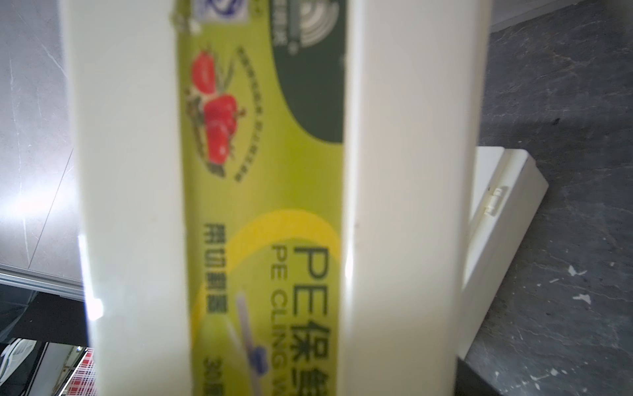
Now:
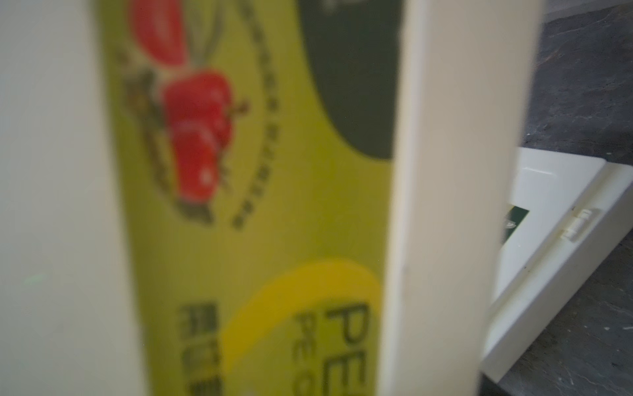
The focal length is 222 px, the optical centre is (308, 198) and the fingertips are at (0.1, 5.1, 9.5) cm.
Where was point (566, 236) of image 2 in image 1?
[488, 212]
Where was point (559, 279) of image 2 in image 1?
[492, 249]
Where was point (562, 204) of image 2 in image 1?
[481, 187]
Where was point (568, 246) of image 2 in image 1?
[491, 220]
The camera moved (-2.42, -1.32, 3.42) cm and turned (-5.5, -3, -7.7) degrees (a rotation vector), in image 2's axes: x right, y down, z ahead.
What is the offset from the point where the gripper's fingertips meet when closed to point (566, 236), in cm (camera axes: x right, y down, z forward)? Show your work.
Same point in image 1: (488, 212)
Lens distortion: small
Without the rotation = (488, 212) rotated by (5.5, 3, 7.7) degrees = (505, 217)
Disparity in x = 505 − 566 = -61 px
Pixels from centre = 505 − 308 = 197 px
Depth = (focal length × move right − pixels from centre × move ahead) / disparity = (222 × (-2.42) − 197 × 3.42) / (-61) = (-537.24 − 673.74) / (-61) = -1210.98 / (-61) = 19.9 cm
Right of the camera ≈ 23.2 cm
Down from the camera ≈ 3.2 cm
From the fingertips = (right, down, depth) − fingertips = (23.2, 3.2, 19.9) − (0.1, 5.1, 9.5) = (23.1, -1.9, 10.4) cm
Would closing now pinch that exact spot? no
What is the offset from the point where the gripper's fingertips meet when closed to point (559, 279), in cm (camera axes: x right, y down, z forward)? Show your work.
Same point in image 1: (492, 249)
Lens distortion: small
Without the rotation = (492, 249) rotated by (5.5, 3, 7.7) degrees = (500, 254)
Disparity in x = 500 − 559 = -59 px
Pixels from centre = 500 − 308 = 192 px
Depth = (focal length × move right − pixels from centre × move ahead) / disparity = (222 × (-2.42) − 192 × 3.42) / (-59) = (-537.24 − 656.64) / (-59) = -1193.88 / (-59) = 20.2 cm
Right of the camera ≈ 23.0 cm
Down from the camera ≈ 6.9 cm
From the fingertips = (right, down, depth) − fingertips = (23.0, 6.9, 20.2) − (0.1, 5.1, 9.5) = (22.9, 1.8, 10.7) cm
Would closing now pinch that exact spot? no
